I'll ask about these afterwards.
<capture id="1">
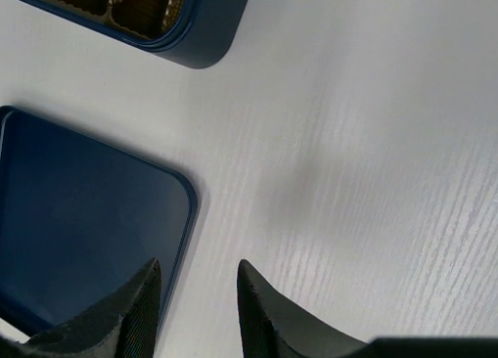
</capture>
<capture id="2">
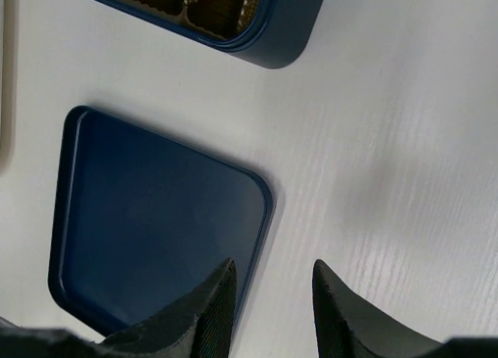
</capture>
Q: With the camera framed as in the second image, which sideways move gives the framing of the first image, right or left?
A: Right
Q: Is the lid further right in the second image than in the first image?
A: Yes
